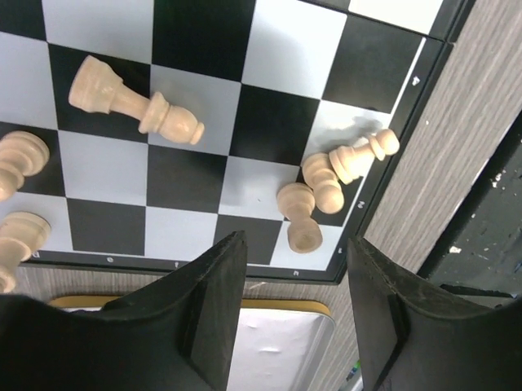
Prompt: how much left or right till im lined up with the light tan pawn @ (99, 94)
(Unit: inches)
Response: Probably 2.4 inches left.

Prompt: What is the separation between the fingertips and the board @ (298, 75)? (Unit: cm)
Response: The board @ (298, 75) is 6.6 centimeters away.

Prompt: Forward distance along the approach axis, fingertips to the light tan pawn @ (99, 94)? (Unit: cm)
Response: 1.5 centimeters from the fingertips.

